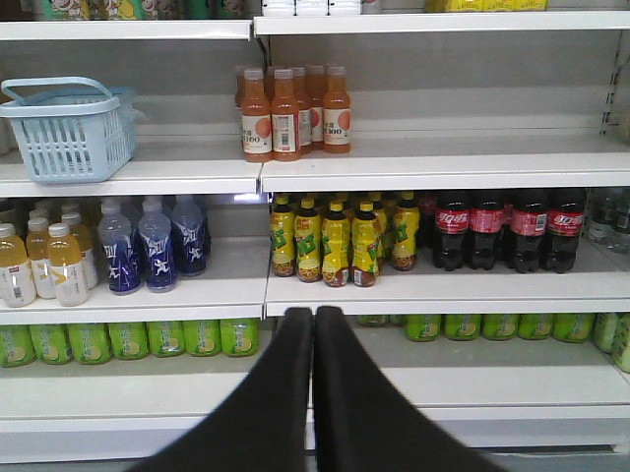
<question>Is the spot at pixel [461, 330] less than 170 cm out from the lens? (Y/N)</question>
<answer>Y</answer>
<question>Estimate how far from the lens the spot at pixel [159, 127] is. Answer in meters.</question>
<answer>1.287 m</answer>
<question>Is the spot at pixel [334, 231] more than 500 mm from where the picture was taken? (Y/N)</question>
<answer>Y</answer>
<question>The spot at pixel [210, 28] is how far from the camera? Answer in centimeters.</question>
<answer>87.2 cm</answer>
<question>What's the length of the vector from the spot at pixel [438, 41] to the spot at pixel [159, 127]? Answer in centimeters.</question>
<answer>74.7 cm</answer>
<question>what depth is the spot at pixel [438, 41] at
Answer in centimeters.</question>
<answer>122.7 cm</answer>
